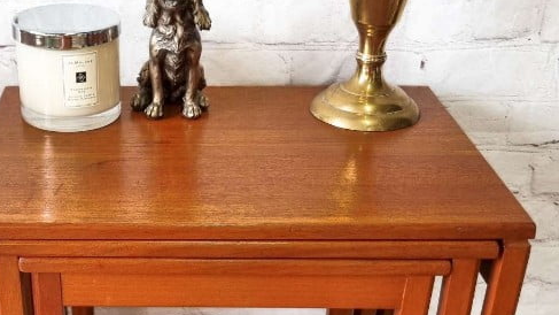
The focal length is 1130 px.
Actual length of the silver candle lid, please. Roughly is fine.
Answer: 10 centimetres.
Quick check: width of the glass candle jar? Roughly is fine.
Answer: 10 centimetres.
Range to the table top? Roughly is fine.
Answer: 102 centimetres.
the depth at the bronze dog figurine? Roughly is fine.
Answer: 108 centimetres.
